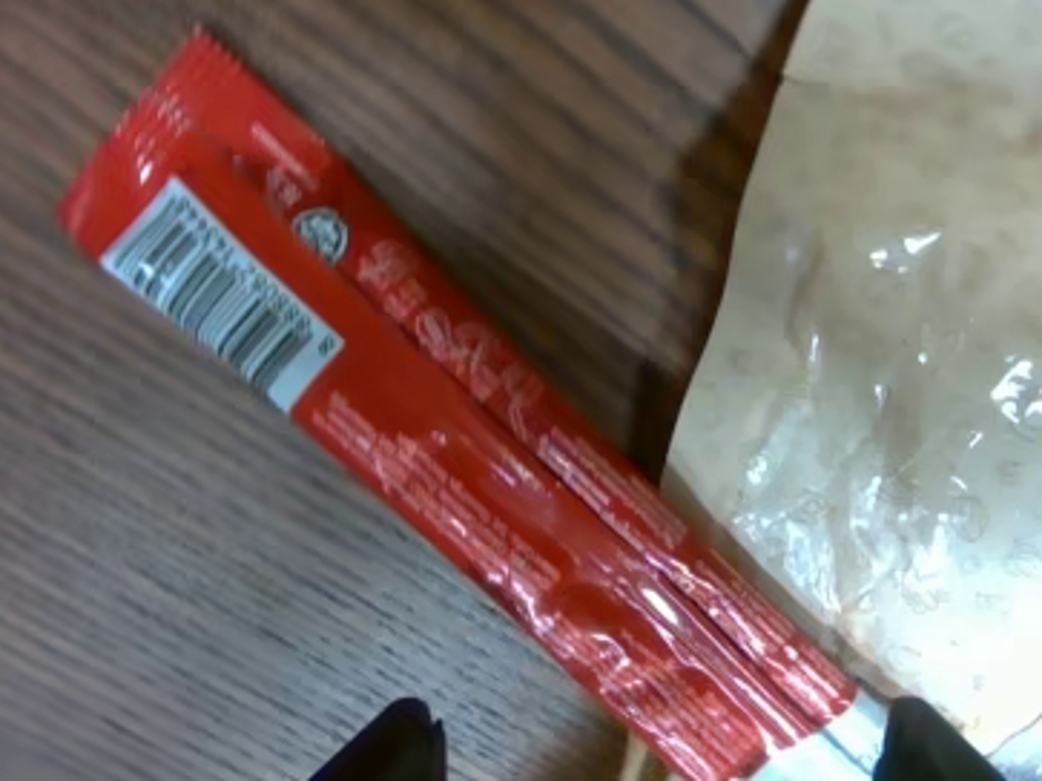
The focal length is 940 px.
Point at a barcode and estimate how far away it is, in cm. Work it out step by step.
Pixel: (176, 259)
Edges: (137, 220), (308, 386)
Apparent span = sqrt((308 - 137)^2 + (386 - 220)^2) = 238 px
True span: about 3.1 cm
Depth = focal length * true span / apparent span = 940 * 3.1 / 238 = 12.2 cm
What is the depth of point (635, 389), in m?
0.14
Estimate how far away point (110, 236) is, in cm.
12.5
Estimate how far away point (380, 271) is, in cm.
12.2
